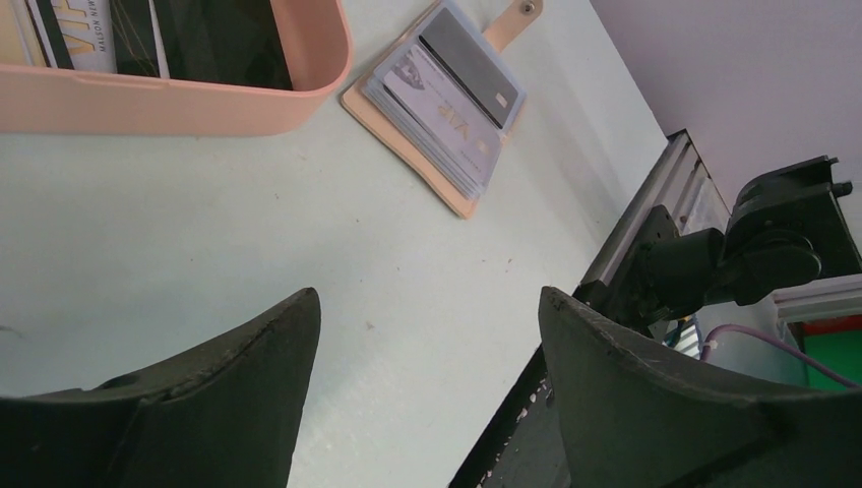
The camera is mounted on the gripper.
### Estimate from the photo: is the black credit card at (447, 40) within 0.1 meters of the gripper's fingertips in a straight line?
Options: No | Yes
No

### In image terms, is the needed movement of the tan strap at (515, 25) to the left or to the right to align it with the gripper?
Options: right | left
left

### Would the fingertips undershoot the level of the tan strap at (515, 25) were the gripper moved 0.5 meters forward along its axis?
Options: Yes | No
No

